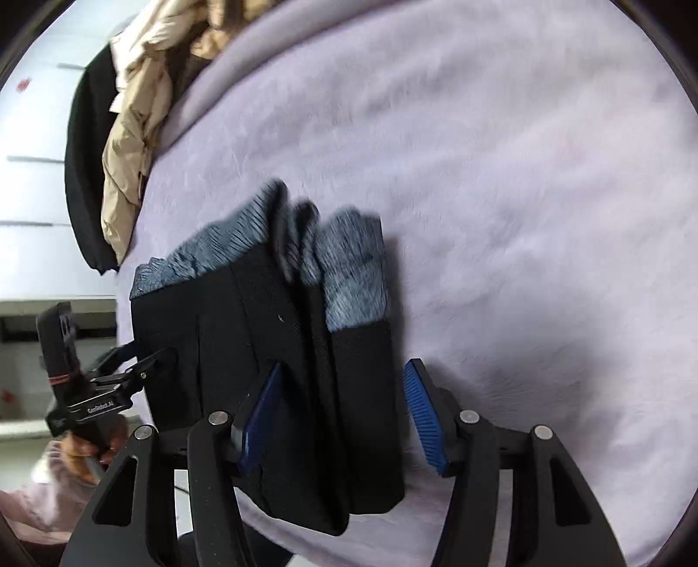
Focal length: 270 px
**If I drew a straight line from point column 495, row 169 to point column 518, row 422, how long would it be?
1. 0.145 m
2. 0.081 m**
1

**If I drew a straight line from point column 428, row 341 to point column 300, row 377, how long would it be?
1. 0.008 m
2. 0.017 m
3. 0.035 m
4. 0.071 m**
4

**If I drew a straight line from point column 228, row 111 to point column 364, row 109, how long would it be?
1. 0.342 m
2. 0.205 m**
2

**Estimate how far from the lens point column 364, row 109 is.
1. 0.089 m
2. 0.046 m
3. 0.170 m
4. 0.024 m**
3

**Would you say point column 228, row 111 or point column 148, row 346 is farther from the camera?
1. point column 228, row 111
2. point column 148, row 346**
1

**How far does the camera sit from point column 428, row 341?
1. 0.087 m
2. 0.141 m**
2

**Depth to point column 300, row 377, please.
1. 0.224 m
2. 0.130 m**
2

